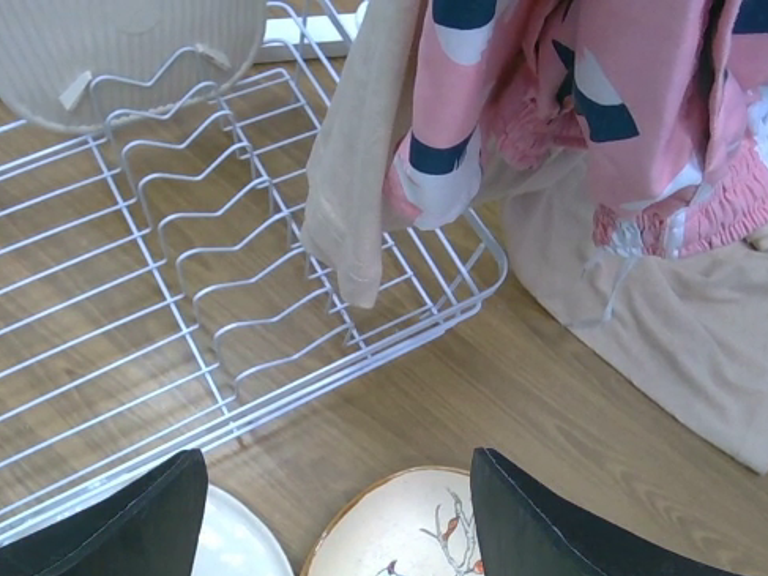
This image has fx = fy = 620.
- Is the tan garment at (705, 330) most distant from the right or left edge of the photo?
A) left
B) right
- A
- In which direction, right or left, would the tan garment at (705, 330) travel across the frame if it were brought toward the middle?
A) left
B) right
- A
